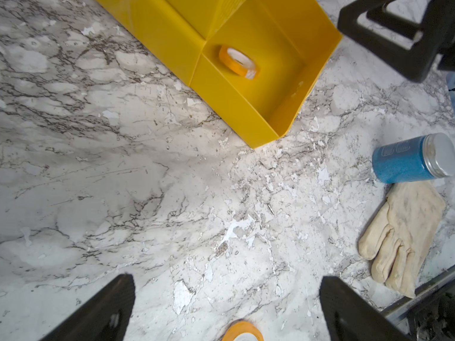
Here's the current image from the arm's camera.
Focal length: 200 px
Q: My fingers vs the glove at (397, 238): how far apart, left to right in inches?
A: 11.4 inches right or so.
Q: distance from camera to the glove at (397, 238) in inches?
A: Close to 13.4 inches.
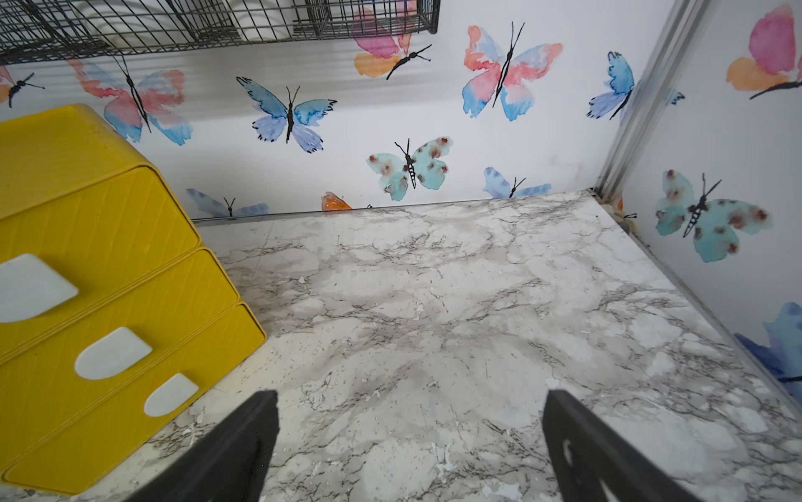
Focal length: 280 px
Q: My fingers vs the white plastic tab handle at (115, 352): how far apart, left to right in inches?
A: 8.6 inches left or so.
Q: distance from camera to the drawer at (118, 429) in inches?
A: Close to 9.8 inches.
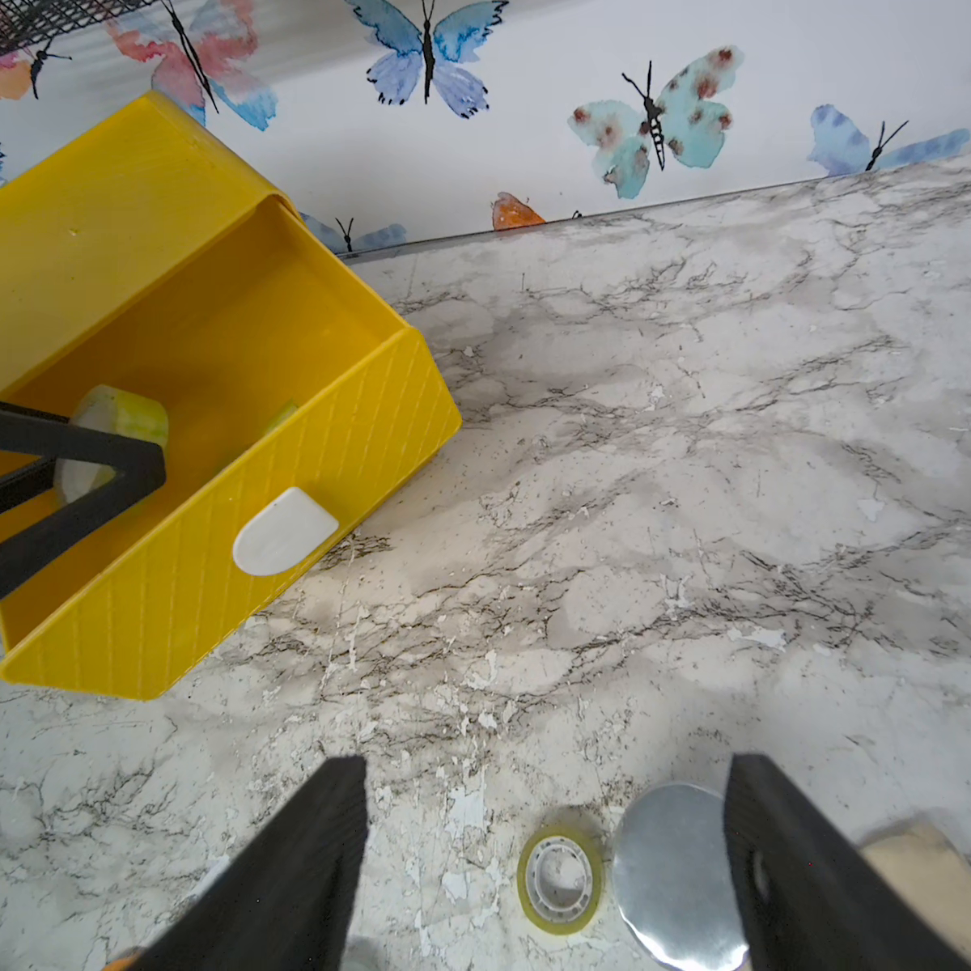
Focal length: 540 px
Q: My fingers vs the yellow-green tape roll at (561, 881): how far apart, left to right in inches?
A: 0.6 inches right or so.
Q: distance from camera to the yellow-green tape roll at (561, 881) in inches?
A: Close to 11.7 inches.
